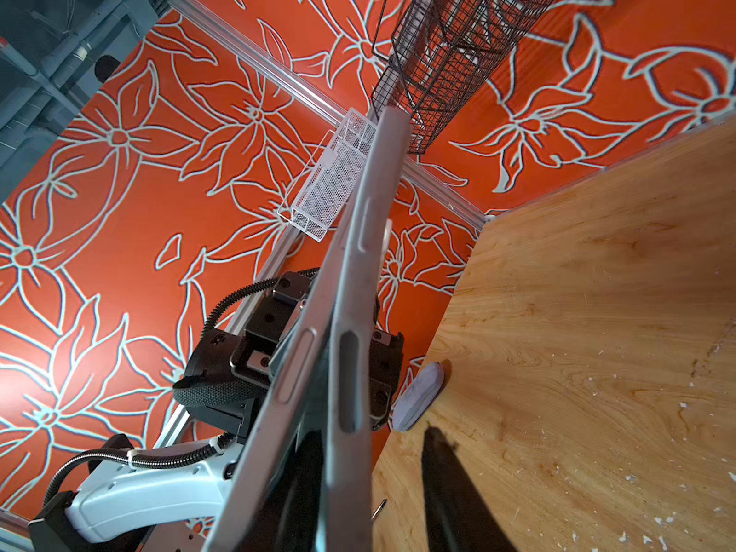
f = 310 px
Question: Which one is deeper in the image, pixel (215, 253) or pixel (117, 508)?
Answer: pixel (215, 253)

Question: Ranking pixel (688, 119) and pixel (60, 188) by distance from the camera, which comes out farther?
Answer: pixel (60, 188)

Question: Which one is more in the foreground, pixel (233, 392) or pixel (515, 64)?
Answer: pixel (233, 392)

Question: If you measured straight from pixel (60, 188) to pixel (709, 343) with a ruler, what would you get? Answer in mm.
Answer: 1051

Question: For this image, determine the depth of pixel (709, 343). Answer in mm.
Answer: 271

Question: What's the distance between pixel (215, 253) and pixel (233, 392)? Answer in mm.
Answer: 557

